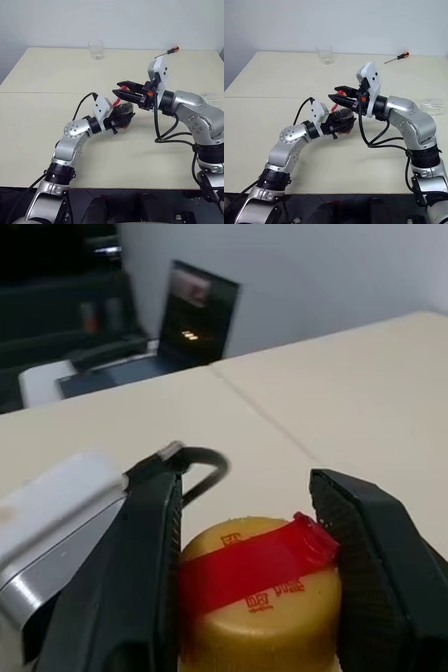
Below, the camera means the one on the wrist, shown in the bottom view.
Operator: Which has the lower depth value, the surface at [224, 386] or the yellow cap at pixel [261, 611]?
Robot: The yellow cap at pixel [261, 611] is closer to the camera.
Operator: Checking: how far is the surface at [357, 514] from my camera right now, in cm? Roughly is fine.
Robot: Roughly 8 cm.
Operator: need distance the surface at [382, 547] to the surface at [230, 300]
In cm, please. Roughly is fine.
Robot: It's about 82 cm.
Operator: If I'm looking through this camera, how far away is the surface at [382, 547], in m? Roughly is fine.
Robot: Roughly 0.07 m from the viewpoint.
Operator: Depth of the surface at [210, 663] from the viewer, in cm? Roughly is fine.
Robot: Its depth is about 8 cm.
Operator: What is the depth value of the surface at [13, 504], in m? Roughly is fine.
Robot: Depth: 0.14 m.
